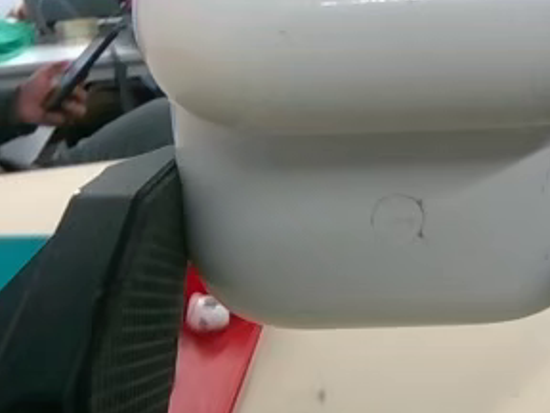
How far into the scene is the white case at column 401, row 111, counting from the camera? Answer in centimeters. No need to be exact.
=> 8 centimeters
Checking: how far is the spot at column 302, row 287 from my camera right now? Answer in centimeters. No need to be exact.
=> 9 centimeters
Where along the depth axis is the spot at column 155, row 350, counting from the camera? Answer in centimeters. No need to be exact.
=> 8 centimeters
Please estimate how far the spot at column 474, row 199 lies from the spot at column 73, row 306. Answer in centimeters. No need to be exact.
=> 4 centimeters
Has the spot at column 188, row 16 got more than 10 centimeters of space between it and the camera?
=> nope
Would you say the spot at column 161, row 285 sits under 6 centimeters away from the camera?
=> nope
